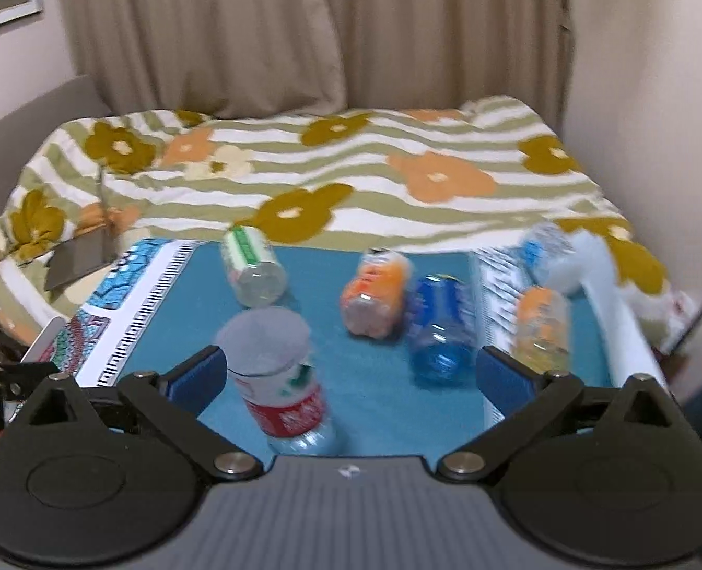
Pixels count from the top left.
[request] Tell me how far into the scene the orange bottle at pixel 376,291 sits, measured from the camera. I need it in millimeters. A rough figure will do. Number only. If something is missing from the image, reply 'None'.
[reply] 375
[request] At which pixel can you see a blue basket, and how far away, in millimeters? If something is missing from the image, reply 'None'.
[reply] None
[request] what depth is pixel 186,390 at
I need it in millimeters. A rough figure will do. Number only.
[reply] 102
